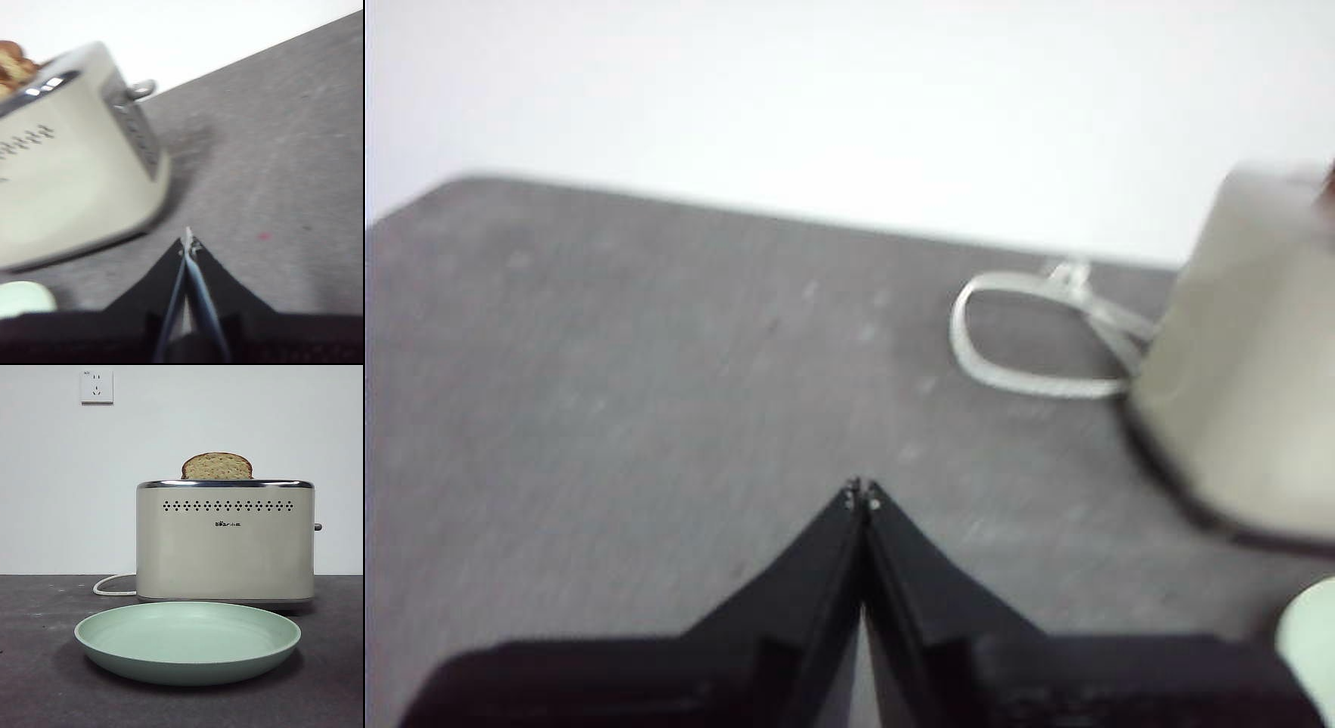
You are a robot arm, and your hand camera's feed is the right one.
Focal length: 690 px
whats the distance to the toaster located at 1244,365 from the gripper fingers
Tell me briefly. From the end effector fingertips to the toaster located at 1244,365 it is 12.5 inches.
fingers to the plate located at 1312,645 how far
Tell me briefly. The plate located at 1312,645 lies roughly 12.5 inches from the fingertips.
